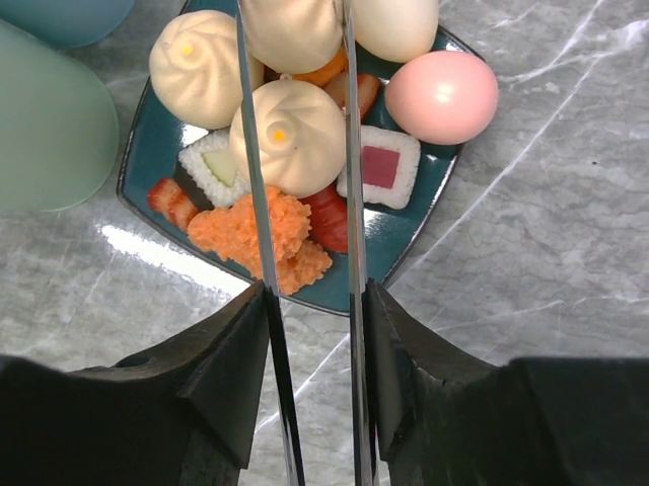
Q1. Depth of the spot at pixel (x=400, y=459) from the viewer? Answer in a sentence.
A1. It's roughly 7.3 centimetres from the lens.

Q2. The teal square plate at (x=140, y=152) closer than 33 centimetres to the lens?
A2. yes

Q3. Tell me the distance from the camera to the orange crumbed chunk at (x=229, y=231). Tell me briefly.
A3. About 19.9 centimetres from the camera.

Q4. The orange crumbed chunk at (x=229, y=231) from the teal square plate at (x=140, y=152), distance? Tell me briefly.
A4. Looks like 9.2 centimetres.

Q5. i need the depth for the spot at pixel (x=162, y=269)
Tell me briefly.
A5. About 26.9 centimetres from the camera.

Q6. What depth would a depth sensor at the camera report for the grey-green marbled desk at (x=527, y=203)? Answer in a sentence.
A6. Its depth is about 25.1 centimetres.

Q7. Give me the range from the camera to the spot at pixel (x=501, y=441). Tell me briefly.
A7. 3.4 centimetres, roughly.

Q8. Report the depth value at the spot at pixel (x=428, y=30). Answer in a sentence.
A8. Its depth is about 20.4 centimetres.

